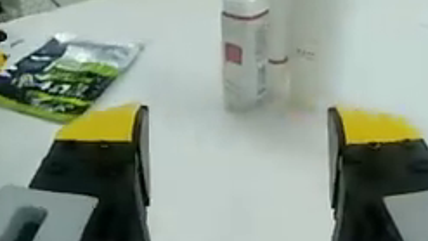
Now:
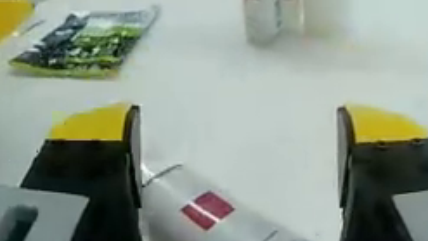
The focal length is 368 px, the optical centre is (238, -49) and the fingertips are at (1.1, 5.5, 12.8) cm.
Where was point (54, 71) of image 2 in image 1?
[19, 106]
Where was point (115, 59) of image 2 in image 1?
[82, 103]
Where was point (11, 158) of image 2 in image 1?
out of view
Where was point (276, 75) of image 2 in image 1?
[248, 150]
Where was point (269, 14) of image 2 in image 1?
[251, 81]
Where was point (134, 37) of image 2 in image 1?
[109, 77]
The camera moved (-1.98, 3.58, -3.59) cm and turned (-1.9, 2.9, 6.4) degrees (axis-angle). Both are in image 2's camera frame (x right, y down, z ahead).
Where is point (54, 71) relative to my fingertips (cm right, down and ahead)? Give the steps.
In image 1: (19, 106)
Lens distortion: too large to triangulate
Depth: about 28.0 cm
Right of the camera: about -16.1 cm
Down from the camera: about 10.5 cm
From the fingertips = (right, down, depth) - fingertips = (-16.1, 10.5, 28.0) - (1.1, 5.5, 12.8) = (-17.2, 5.0, 15.2) cm
Between the fingers? no
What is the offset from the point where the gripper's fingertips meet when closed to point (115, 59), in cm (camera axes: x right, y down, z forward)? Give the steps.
In image 1: (82, 103)
Lens distortion: too large to triangulate
Depth: about 29.7 cm
Right of the camera: about -10.7 cm
Down from the camera: about 9.4 cm
From the fingertips = (right, down, depth) - fingertips = (-10.7, 9.4, 29.7) - (1.1, 5.5, 12.8) = (-11.8, 3.9, 16.9) cm
Between the fingers? no
